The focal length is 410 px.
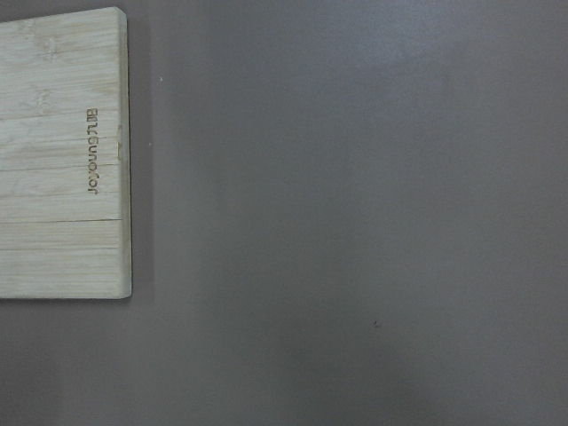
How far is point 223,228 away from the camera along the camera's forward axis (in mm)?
334

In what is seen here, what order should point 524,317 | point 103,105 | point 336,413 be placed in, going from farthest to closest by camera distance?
1. point 103,105
2. point 336,413
3. point 524,317

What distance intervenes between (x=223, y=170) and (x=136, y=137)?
0.272 feet

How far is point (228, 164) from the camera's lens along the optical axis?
33.4 centimetres

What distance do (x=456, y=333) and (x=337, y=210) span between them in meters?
0.12

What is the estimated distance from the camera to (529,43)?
0.30 m

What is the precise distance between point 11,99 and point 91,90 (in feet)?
0.25

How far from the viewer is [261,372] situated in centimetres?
32.6

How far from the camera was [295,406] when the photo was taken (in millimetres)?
320

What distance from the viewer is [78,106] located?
0.34m

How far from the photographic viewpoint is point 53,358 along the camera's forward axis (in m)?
0.36

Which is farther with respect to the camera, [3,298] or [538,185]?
[3,298]

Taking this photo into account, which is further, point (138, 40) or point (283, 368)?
point (138, 40)

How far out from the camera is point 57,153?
13.52 inches

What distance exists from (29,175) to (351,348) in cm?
30.2

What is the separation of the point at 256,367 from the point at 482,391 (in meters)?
0.17

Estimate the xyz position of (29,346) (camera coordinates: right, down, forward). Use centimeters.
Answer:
(-22.6, 12.0, 36.3)

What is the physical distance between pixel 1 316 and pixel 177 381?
176 mm

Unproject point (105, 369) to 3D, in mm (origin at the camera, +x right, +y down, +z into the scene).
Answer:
(-153, 135, 349)

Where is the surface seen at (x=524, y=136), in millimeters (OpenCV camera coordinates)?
(172, -54, 296)

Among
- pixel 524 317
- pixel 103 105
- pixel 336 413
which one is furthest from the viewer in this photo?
pixel 103 105

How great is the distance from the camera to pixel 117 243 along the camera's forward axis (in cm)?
33.2

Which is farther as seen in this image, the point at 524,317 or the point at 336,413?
the point at 336,413
